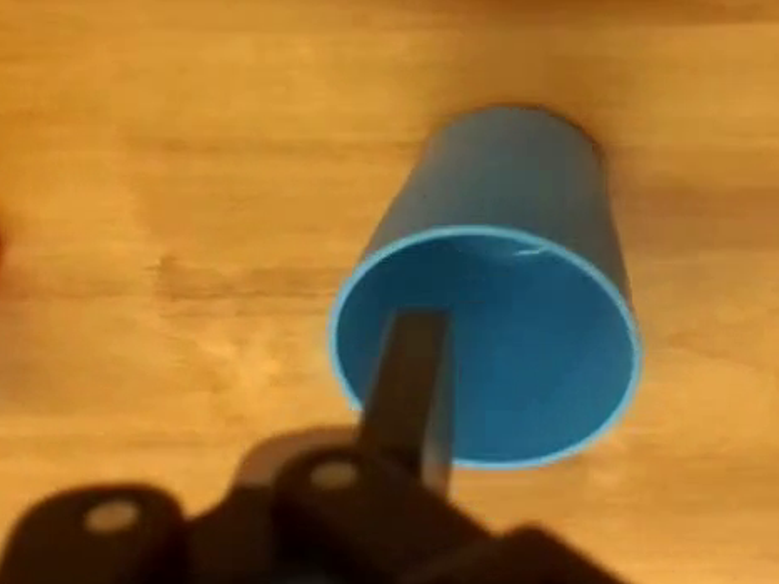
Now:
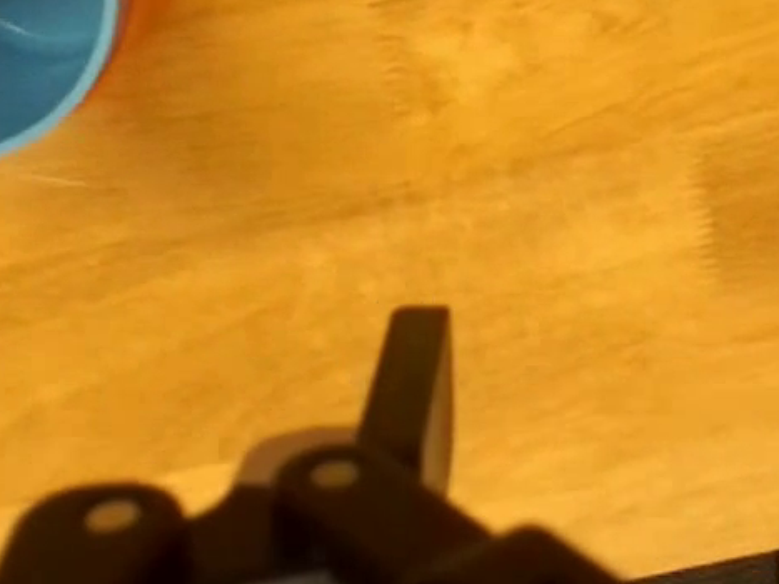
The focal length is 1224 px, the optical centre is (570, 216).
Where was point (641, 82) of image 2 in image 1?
hidden
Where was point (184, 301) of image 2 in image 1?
[8, 477]
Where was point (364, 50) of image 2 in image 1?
[155, 344]
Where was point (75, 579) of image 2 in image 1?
on the gripper
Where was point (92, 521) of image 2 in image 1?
on the gripper
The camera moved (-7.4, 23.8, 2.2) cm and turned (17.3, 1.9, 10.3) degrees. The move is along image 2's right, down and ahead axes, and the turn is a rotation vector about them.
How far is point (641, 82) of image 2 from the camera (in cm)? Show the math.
Same point in image 1: hidden, so can't triangulate
Depth by eye: about 36.2 cm
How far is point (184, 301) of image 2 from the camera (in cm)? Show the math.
Same point in image 1: (8, 477)
Lens distortion: small
Without the rotation = (8, 477) rotated by (-17.3, -1.9, -10.3) degrees = (-23, 1033)
Disparity in y = 1033 - 301 = 732 px
Pixels from centre = 1033 - 216 = 817 px
Depth = (focal length * move down - pixels from centre * move ahead) / disparity = (1224 * 23.8 - 817 * 2.2) / 732 = (29131.2 - 1797.4) / 732 = 27333.8 / 732 = 37.3 cm
